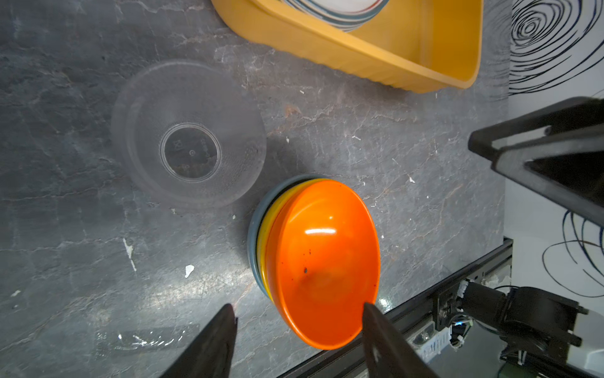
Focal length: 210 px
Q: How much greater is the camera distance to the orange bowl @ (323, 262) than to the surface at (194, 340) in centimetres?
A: 13.5 centimetres
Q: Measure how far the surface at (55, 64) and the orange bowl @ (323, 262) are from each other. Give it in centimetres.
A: 24.1 centimetres
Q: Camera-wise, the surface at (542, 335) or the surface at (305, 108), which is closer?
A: the surface at (305, 108)
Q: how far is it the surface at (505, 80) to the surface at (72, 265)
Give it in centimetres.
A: 81.6 centimetres
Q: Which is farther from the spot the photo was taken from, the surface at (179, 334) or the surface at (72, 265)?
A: the surface at (179, 334)
